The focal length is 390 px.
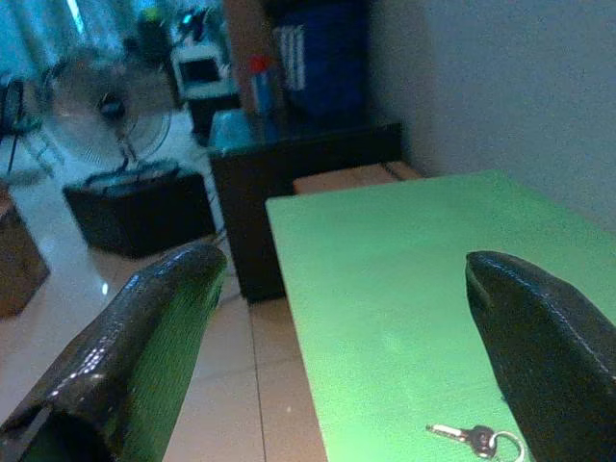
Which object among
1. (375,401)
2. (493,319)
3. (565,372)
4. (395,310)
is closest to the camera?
(565,372)

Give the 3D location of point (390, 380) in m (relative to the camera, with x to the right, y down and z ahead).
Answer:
(0.073, 0.133, 0.354)

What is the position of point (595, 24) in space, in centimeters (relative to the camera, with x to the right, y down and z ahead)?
(35.9, -26.5, 48.5)

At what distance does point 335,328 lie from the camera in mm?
415

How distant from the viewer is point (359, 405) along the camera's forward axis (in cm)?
33.6

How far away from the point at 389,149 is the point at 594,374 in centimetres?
104.3

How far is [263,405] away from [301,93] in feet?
2.869

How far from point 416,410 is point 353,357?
0.248 ft

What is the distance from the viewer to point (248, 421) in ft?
2.999

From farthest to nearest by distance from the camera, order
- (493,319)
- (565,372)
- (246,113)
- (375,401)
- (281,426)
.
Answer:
(246,113) → (281,426) → (375,401) → (493,319) → (565,372)

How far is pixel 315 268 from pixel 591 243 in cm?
36.9

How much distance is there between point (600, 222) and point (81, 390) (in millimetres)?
650

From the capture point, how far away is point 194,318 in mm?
84

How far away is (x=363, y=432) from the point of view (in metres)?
0.315

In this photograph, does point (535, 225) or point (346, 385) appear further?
point (535, 225)

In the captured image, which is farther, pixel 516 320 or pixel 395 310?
pixel 395 310

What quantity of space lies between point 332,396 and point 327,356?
4.4cm

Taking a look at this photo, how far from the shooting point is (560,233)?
1.774ft

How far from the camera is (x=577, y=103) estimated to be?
1.744ft

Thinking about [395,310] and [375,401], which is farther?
[395,310]

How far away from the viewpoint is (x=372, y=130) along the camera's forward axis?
3.345 feet

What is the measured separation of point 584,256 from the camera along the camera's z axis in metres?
0.493

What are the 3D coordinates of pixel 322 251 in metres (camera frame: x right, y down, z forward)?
(0.018, 0.024, 0.541)
